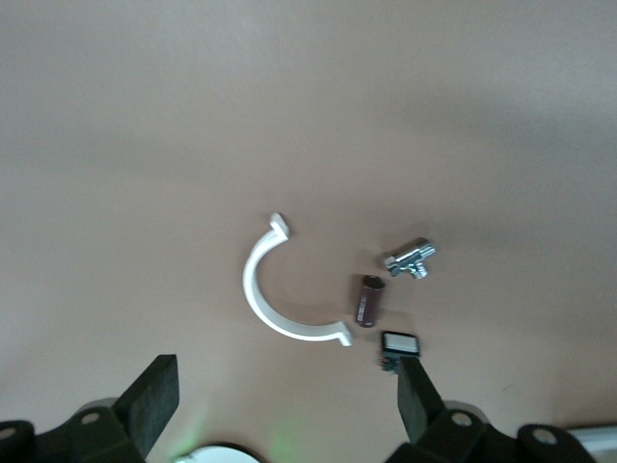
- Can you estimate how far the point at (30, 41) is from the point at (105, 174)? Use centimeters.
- Best guess: 14.9 cm.
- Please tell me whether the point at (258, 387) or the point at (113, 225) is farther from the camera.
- The point at (258, 387), it's more distant.
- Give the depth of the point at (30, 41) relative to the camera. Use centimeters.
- Somewhere near 39.1 cm.
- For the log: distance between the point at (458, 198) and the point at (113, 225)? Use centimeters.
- 42.4 cm or so.
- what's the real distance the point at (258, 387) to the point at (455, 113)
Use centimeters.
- That's roughly 46.7 cm.
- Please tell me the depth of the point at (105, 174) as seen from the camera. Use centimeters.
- The camera is 44.7 cm from the point at (105, 174).
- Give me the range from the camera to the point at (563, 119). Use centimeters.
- Looks like 37.5 cm.
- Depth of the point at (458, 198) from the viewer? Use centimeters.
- The depth is 42.0 cm.
